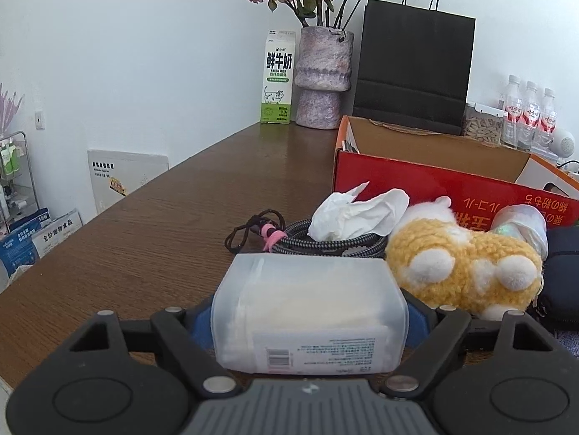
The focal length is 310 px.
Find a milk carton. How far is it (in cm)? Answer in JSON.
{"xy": [277, 78], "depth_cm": 68.6}
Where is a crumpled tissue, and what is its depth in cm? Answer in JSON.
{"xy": [356, 212], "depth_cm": 21.2}
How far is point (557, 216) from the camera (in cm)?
24.2
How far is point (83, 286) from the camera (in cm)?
17.6
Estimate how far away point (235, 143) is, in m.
0.534
